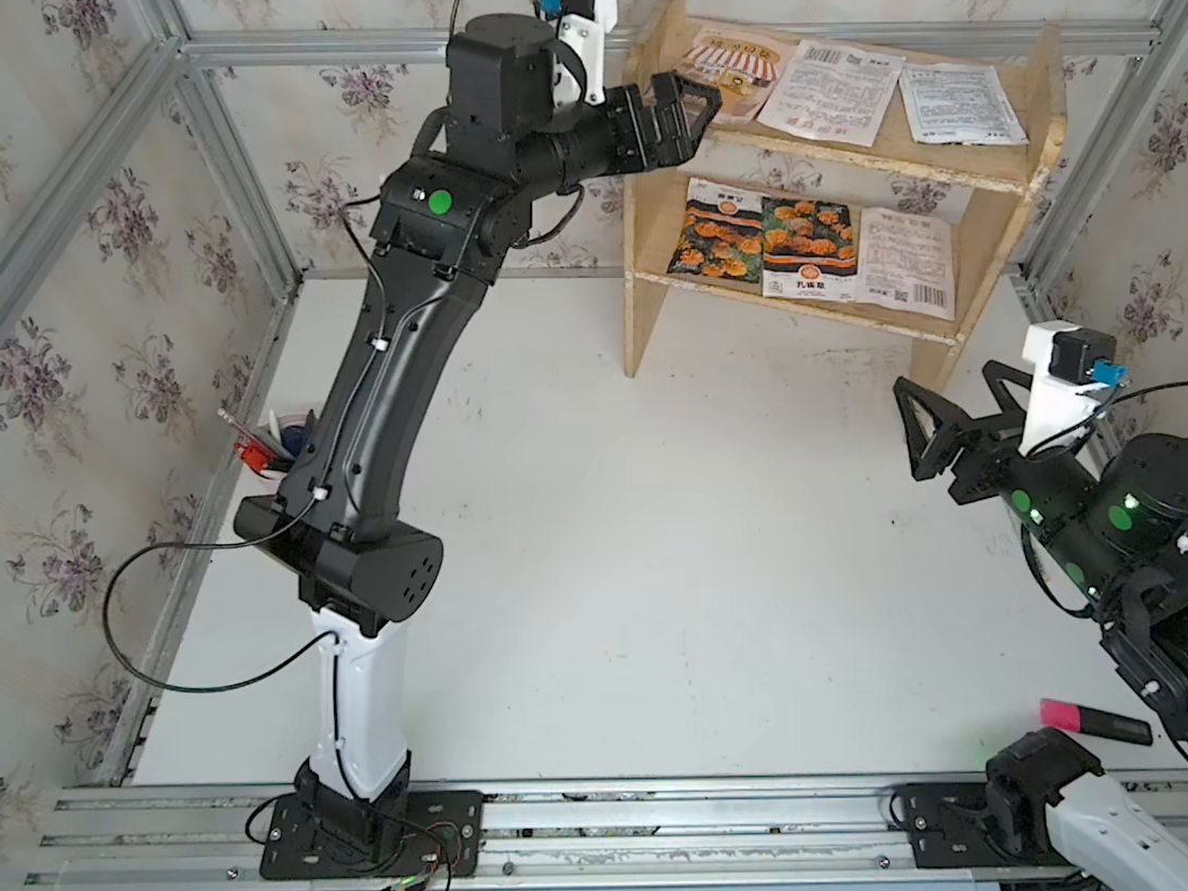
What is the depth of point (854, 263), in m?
0.94
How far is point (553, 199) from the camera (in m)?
1.15
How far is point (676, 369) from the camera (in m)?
1.11
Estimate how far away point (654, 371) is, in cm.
111.1
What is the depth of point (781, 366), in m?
1.12
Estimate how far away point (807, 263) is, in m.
0.93
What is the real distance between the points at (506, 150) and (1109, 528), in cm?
43.9
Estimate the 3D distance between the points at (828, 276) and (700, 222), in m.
0.17
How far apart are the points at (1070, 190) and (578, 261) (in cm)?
74.1
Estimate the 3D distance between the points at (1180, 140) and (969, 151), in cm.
44.0
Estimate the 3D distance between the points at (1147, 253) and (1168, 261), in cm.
2.5
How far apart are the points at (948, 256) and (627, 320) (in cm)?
40.0
